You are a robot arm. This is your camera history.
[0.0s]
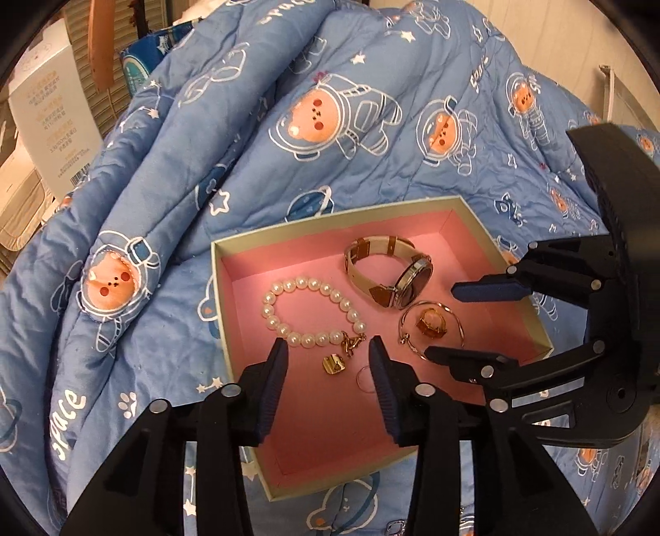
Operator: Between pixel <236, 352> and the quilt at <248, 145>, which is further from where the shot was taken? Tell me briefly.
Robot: The quilt at <248, 145> is the farther one.
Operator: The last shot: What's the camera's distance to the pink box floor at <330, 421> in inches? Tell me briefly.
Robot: It's about 5.5 inches away.
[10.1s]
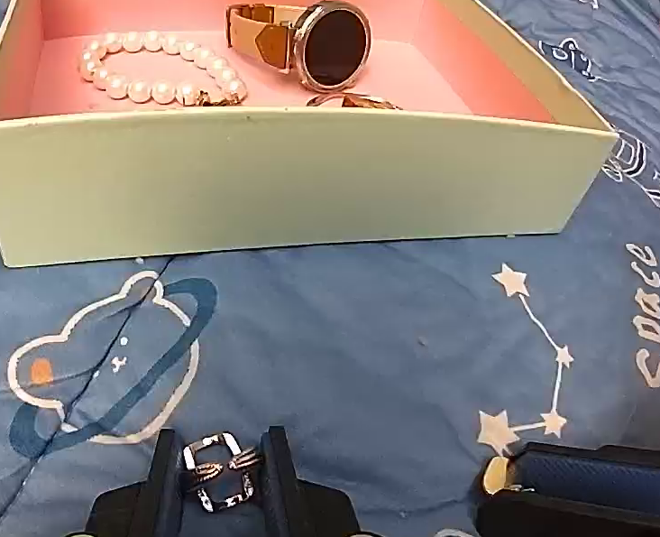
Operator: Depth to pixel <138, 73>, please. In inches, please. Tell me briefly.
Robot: Roughly 8.4 inches from the viewpoint.
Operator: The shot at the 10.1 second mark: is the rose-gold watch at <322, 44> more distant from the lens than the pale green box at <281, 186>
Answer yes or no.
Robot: Yes
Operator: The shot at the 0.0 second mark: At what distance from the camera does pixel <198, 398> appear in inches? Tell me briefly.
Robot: The camera is 5.3 inches from pixel <198, 398>.
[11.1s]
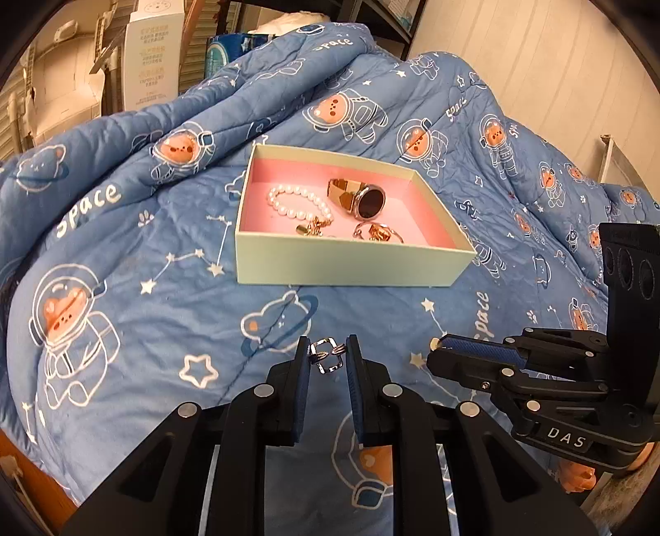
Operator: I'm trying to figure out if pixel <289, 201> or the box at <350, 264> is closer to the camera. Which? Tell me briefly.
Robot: The box at <350, 264> is closer to the camera.
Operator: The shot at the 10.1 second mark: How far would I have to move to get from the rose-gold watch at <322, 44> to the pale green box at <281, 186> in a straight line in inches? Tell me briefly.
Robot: It's about 3.9 inches.
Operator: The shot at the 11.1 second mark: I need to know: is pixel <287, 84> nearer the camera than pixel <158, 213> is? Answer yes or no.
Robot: No
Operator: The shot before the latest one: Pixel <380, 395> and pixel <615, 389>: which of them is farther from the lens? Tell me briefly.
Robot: That's pixel <615, 389>.
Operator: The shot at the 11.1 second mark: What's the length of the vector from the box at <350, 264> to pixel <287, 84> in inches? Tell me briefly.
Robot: I'd say 10.0 inches.
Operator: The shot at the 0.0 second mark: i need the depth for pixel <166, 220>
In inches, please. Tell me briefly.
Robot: I'd say 5.7 inches.
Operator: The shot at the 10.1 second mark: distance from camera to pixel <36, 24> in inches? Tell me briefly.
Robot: The depth is 7.6 inches.
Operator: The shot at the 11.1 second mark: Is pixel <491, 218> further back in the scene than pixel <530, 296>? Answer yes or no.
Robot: Yes
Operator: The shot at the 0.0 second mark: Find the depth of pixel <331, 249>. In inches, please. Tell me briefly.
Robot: Pixel <331, 249> sits about 7.6 inches away.
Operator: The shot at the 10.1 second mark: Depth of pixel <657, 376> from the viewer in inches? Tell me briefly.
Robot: Around 6.6 inches.
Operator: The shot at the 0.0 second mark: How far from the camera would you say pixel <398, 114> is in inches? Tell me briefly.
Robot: Close to 7.5 inches.
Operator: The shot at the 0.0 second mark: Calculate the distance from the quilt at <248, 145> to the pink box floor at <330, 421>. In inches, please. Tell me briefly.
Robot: approx 8.6 inches
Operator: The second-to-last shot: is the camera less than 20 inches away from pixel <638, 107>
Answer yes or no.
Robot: Yes
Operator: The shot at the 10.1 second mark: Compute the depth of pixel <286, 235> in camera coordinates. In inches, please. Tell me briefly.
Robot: About 6.3 inches.
